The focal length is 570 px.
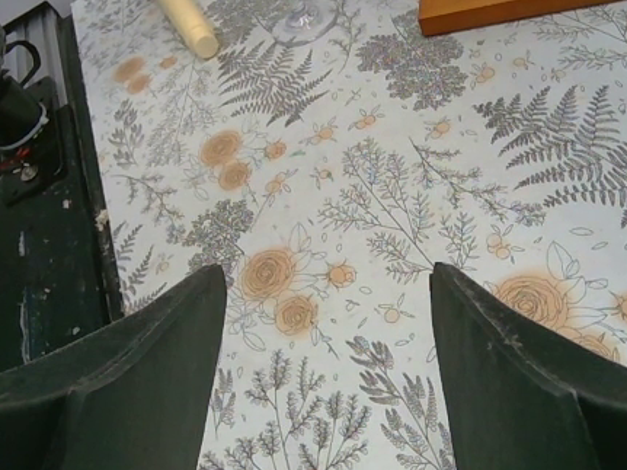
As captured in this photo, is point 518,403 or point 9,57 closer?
point 518,403

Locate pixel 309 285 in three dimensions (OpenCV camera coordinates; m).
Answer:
(-0.003, 0.033, 0.378)

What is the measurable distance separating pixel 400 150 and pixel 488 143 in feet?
0.204

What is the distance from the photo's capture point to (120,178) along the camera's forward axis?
1.713ft

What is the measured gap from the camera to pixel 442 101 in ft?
1.391

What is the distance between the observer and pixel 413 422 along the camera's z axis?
305 mm

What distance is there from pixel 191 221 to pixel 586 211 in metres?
0.286

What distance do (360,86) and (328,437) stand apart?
279 millimetres

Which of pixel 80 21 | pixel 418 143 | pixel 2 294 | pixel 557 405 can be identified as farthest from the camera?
pixel 80 21

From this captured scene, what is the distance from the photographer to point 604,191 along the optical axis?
33.4cm

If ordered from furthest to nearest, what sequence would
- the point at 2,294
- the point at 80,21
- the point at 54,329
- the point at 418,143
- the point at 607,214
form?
the point at 80,21 > the point at 2,294 > the point at 54,329 > the point at 418,143 > the point at 607,214

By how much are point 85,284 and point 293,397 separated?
0.218 metres

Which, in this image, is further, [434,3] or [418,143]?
[434,3]

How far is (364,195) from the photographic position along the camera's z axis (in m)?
0.402

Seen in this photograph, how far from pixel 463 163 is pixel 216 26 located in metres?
0.353

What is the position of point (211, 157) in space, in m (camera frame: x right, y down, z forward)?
(-0.087, -0.066, 0.489)

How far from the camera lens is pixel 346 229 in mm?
392

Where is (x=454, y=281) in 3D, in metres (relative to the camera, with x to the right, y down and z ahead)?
(0.032, 0.010, 0.128)

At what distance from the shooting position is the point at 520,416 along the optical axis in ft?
0.262

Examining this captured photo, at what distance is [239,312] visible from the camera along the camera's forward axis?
389 mm

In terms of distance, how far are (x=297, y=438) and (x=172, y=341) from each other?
0.794ft

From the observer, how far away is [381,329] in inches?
13.43

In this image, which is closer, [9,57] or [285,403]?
[285,403]
